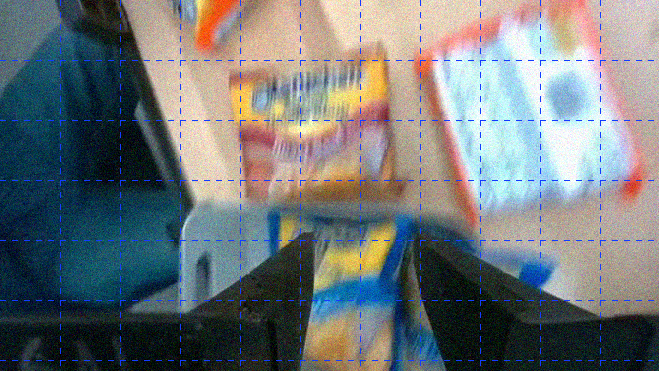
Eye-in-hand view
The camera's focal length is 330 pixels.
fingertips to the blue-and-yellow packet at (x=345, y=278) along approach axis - 8 centimeters
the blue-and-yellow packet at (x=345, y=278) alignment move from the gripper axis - Left by 0 centimeters and down by 7 centimeters
